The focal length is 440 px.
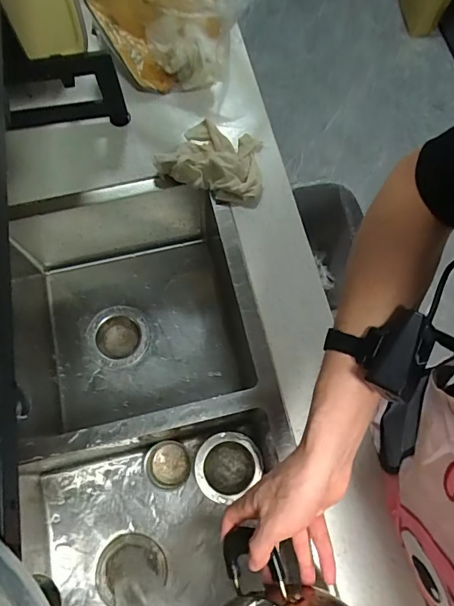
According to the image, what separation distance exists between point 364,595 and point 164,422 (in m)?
0.311

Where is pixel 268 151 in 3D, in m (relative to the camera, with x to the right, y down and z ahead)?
(0.064, -0.234, 0.688)

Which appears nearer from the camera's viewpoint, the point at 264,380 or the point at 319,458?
the point at 319,458

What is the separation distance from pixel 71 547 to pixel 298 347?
47.8 centimetres

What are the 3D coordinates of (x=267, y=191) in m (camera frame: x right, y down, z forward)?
(0.061, -0.168, 0.668)

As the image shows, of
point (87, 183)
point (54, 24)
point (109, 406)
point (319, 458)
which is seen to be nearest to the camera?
point (319, 458)

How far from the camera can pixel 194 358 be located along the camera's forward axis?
76.8 cm

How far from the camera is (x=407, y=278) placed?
36.5cm

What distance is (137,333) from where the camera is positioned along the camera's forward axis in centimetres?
79.6

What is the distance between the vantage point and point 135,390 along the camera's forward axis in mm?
757

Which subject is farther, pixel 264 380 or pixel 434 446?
pixel 264 380

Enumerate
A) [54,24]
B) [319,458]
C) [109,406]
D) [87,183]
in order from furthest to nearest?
1. [109,406]
2. [87,183]
3. [54,24]
4. [319,458]

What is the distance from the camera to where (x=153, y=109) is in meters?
0.714

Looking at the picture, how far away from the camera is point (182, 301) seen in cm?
81.0

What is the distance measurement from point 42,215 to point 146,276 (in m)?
0.213

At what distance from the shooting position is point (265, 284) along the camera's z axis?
24.93 inches

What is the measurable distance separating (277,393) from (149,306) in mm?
317

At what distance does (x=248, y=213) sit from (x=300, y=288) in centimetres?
13.5

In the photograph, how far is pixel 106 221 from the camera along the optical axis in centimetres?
71.2

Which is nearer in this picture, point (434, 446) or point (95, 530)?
point (434, 446)

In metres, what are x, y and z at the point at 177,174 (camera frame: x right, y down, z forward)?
(-0.073, -0.188, 0.652)

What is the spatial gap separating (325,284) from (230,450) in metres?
0.344

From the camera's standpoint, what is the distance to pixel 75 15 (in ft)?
1.835
